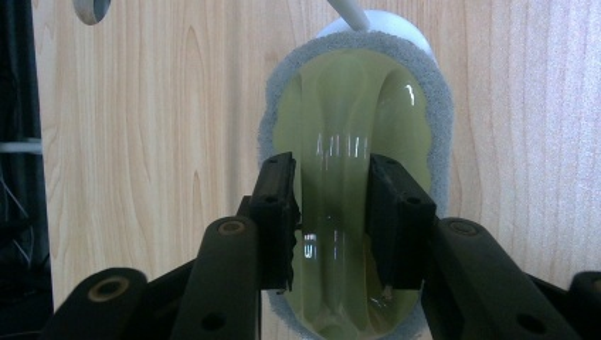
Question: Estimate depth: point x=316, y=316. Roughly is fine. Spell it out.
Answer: Ten centimetres

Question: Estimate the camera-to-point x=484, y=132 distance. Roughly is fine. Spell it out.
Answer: Fourteen centimetres

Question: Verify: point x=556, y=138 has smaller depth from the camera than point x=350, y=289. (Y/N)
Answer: N

